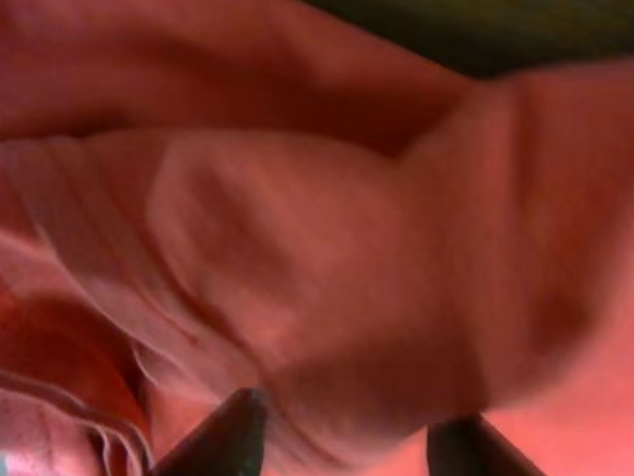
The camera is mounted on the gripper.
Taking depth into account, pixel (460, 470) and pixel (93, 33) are 0.131 meters apart.
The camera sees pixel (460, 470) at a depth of 0.071 meters.
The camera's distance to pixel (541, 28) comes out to 0.108 meters.
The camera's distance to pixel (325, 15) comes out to 0.114 meters.
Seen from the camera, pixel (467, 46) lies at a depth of 0.113 meters.
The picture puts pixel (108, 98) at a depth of 0.128 meters.
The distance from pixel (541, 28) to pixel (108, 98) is 0.109 meters.
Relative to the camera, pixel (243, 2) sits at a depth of 0.116 meters.
